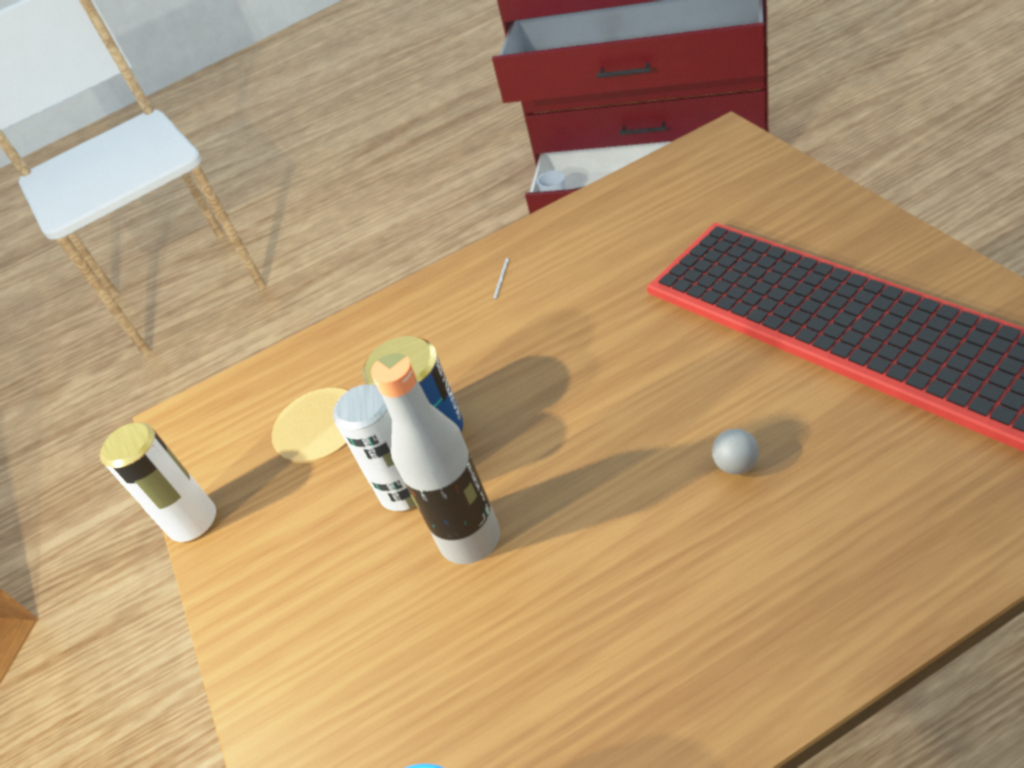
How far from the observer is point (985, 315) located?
2.757 feet

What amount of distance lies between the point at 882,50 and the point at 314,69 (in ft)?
7.139

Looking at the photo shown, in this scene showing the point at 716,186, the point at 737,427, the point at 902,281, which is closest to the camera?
the point at 737,427

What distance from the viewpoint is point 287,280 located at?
8.616ft

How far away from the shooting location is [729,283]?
0.945 meters

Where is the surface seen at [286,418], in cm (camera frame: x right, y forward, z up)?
(-25.2, 97.5, -3.9)

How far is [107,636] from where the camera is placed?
1877mm

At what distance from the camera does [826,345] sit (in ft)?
2.806

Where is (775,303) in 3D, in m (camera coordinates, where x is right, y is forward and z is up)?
(0.275, 0.909, 0.084)

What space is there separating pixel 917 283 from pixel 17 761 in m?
1.826

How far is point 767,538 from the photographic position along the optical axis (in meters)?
0.746

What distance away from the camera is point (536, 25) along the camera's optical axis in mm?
2337

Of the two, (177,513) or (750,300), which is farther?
(750,300)

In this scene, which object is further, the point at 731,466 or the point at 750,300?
the point at 750,300

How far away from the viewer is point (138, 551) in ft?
6.636

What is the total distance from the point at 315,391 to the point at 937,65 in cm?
243.0

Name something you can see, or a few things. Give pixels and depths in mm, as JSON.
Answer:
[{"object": "coaster", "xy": [309, 428], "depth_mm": 956}, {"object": "keyboard", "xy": [857, 327], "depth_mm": 862}]

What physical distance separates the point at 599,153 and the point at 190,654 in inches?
68.28
